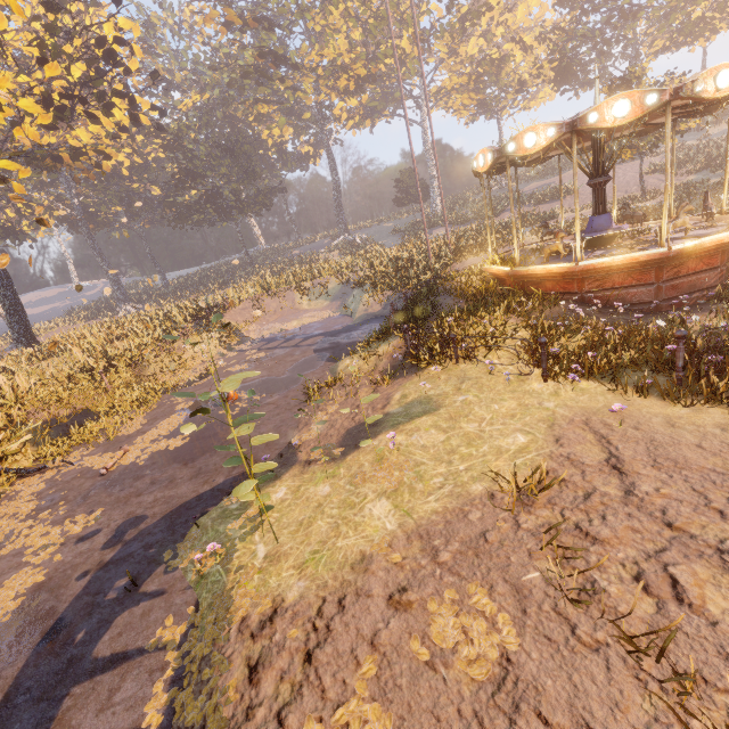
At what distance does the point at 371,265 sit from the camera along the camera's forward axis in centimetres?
2384

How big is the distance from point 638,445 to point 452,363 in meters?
3.97

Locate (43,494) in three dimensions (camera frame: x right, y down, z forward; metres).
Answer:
(-7.79, 3.17, 8.86)

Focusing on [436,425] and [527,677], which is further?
[436,425]

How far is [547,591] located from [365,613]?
178 centimetres

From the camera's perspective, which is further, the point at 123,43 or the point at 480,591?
the point at 123,43

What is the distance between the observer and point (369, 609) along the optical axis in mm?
3723

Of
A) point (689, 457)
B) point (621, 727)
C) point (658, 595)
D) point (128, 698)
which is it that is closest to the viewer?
point (621, 727)

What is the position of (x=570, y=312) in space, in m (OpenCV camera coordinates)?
(5.83, -1.47, 10.33)

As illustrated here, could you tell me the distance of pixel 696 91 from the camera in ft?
26.8

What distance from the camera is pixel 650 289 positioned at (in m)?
10.1

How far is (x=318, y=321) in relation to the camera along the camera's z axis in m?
21.1

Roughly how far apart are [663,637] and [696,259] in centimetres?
1087

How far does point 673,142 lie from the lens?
13117 millimetres

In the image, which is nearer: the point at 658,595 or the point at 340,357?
the point at 658,595

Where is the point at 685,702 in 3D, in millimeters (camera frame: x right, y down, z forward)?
(2227, 2345, 2531)

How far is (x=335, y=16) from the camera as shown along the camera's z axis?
1396 inches

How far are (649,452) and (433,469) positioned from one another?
2829mm

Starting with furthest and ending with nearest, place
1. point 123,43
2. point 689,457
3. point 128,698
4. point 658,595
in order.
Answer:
point 123,43 > point 689,457 > point 128,698 > point 658,595

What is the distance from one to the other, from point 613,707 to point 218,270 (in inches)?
2313

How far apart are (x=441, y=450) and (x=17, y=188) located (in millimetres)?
16831

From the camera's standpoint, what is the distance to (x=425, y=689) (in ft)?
9.75

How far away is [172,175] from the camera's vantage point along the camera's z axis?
3922cm
